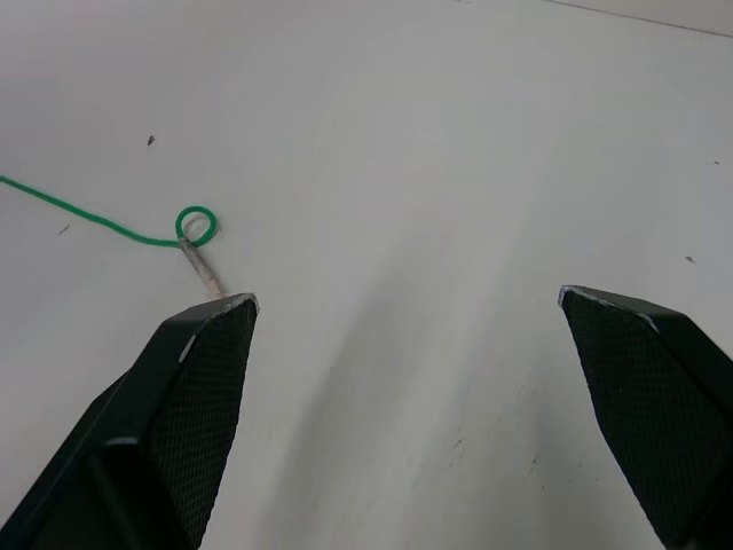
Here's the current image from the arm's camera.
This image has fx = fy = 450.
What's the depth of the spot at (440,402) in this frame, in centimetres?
15.6 cm
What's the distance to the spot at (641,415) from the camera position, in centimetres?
7.3 cm
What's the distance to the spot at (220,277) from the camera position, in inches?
7.5 in
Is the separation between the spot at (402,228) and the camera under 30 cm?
yes
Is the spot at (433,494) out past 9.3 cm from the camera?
yes
